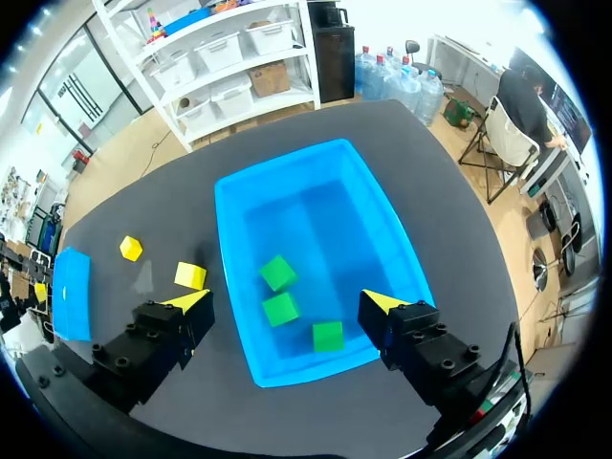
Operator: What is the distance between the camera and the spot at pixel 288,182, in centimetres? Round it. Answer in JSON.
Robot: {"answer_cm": 26}
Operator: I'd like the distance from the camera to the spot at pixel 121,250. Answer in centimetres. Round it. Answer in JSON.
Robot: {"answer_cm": 27}
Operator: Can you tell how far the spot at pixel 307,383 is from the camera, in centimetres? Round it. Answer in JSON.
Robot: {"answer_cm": 18}
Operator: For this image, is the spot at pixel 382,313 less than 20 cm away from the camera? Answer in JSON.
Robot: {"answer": true}
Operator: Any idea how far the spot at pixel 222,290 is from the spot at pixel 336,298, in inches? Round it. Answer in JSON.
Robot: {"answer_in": 6}
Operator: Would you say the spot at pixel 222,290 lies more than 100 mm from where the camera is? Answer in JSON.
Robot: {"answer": true}
